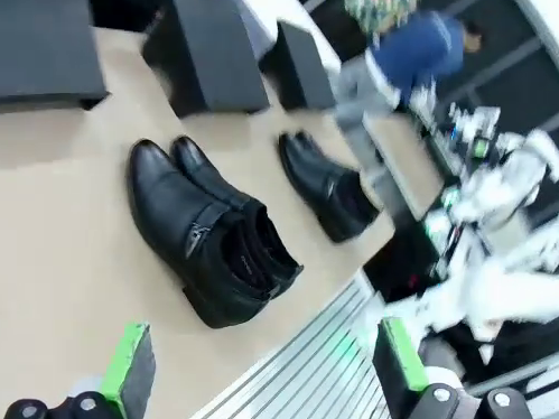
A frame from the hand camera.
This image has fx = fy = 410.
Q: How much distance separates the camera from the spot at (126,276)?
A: Somewhere near 44.0 cm.
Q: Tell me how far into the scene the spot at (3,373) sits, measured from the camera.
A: I'd say 28.0 cm.
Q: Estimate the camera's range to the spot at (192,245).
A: It's roughly 46.1 cm from the lens.
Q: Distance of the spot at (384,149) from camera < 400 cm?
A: yep
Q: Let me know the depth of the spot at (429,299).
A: 100.8 cm from the camera.
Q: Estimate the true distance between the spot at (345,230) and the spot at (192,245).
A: Just about 44.4 cm.
